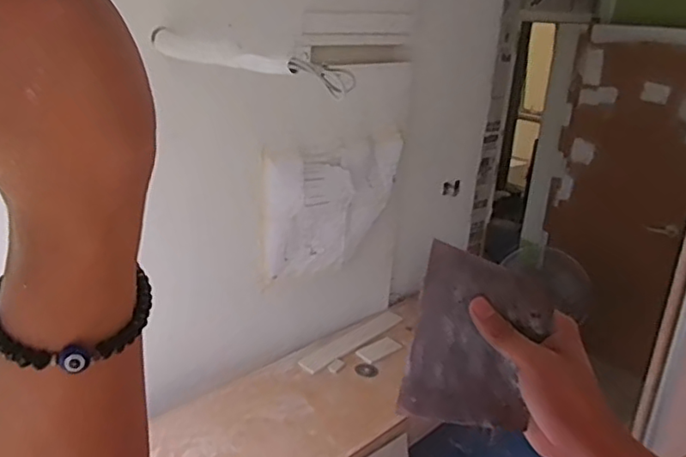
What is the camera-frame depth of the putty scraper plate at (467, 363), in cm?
46.4
